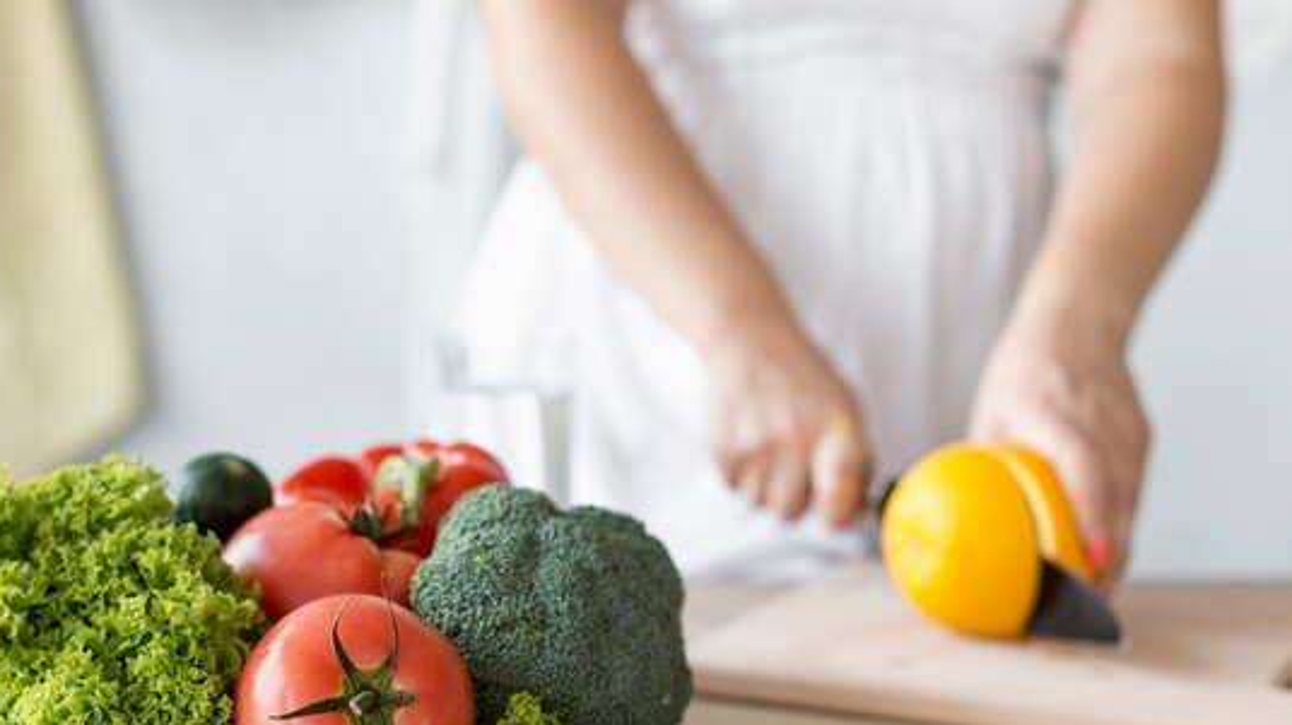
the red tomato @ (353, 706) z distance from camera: 0.942 m
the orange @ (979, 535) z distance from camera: 1.316 m
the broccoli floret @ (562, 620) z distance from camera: 1.013 m
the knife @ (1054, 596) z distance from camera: 1.325 m
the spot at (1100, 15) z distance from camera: 1.631 m
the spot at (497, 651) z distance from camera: 1.008 m
